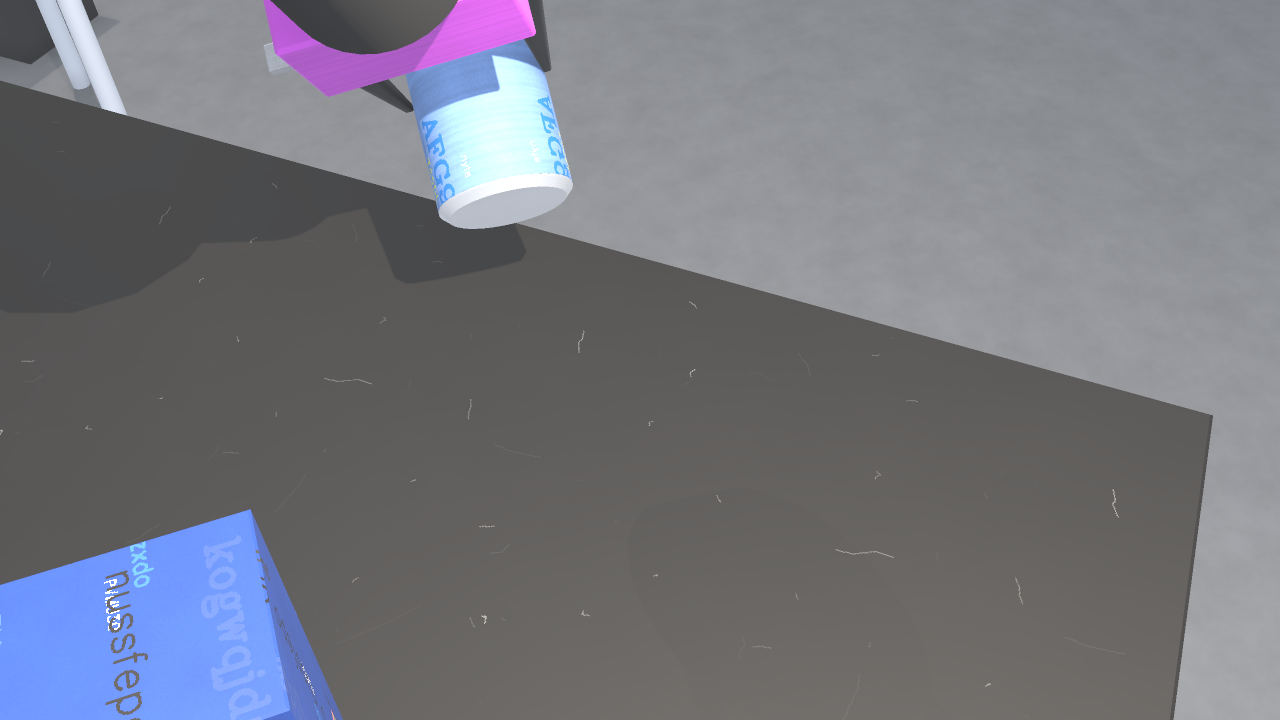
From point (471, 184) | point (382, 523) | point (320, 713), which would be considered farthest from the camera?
point (382, 523)

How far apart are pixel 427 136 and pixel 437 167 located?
1.7cm

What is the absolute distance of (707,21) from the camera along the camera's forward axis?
2.073m

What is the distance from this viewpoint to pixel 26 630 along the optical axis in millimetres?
322

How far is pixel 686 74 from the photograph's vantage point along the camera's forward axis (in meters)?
1.962

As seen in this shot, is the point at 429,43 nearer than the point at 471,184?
Yes

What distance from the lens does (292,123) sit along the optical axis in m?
1.886

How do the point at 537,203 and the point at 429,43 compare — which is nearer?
the point at 429,43

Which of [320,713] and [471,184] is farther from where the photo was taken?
[471,184]

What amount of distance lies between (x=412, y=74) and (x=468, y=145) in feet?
0.167

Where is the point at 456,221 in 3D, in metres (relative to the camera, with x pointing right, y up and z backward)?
(-0.088, 0.067, -0.566)

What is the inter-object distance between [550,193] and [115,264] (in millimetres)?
317

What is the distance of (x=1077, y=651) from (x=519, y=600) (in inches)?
10.00

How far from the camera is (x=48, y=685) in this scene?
12.23 inches

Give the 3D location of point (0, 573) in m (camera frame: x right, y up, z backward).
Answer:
(-0.307, -0.102, -0.564)

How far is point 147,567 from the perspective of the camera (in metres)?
0.335

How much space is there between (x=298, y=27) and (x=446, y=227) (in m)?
0.308

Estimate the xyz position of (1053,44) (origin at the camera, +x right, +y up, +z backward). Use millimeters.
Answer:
(705, 538, -2005)

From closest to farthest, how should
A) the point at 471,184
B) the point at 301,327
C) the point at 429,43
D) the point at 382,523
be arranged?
the point at 429,43, the point at 471,184, the point at 382,523, the point at 301,327

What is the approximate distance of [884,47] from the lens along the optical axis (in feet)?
6.586

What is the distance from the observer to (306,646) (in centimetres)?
39.4

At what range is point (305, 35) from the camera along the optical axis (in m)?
0.427

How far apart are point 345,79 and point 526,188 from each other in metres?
0.106
